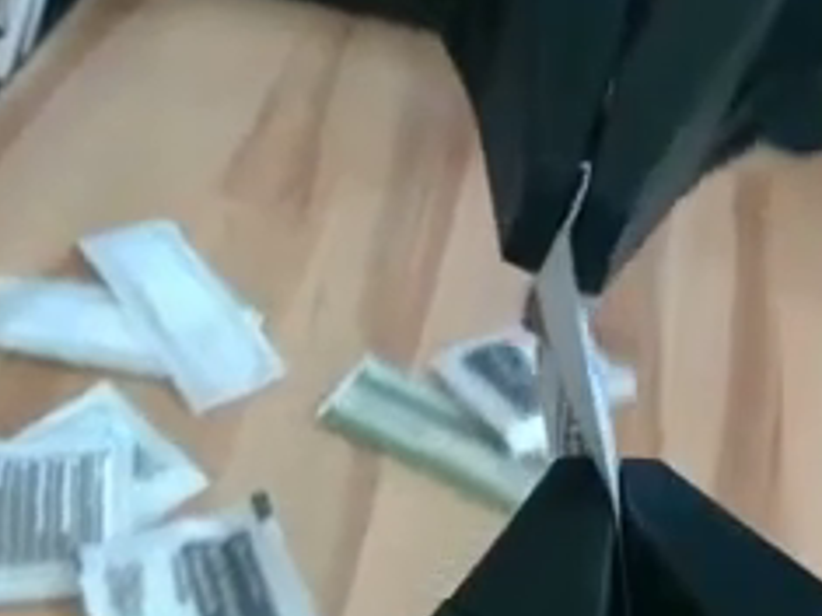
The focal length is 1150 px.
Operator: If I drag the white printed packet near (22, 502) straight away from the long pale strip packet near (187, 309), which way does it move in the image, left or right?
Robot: Left
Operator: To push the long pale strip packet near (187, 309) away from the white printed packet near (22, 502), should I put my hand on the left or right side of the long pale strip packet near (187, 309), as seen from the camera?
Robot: Left
